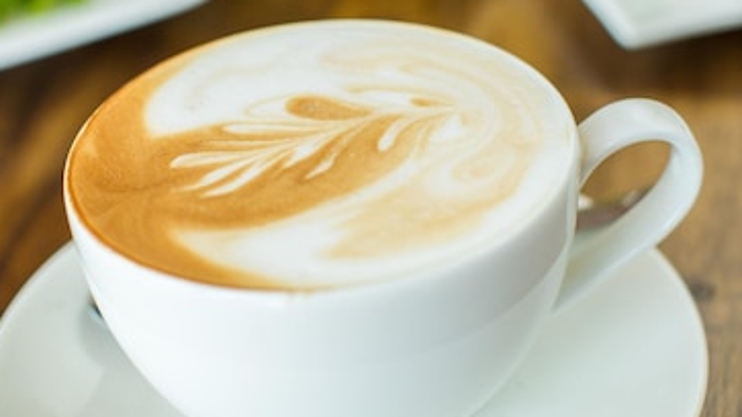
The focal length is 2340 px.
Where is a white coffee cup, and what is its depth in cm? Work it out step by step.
Pixel: (348, 229)
Endpoints: (84, 266), (698, 180)
Size in pixels = sqrt((698 - 84)^2 + (266 - 180)^2) = 620 px
Physical size: about 12.2 cm
Distance from the camera = focal length * physical size / size in pixels = 2340 * 12.2 / 620 = 46.0 cm
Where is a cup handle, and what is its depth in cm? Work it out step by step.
Pixel: (655, 199)
Endpoints: (563, 305), (663, 103)
Size in pixels = sqrt((663 - 563)^2 + (305 - 103)^2) = 225 px
Physical size: about 4.7 cm
Distance from the camera = focal length * physical size / size in pixels = 2340 * 4.7 / 225 = 48.9 cm
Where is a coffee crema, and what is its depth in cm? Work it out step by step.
Pixel: (319, 154)
Endpoints: (66, 178), (573, 129)
Size in pixels = sqrt((573 - 66)^2 + (178 - 129)^2) = 509 px
Physical size: about 10.3 cm
Distance from the camera = focal length * physical size / size in pixels = 2340 * 10.3 / 509 = 47.4 cm
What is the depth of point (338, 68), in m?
0.502
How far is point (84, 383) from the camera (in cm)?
50.7
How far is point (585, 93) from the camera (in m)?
0.651
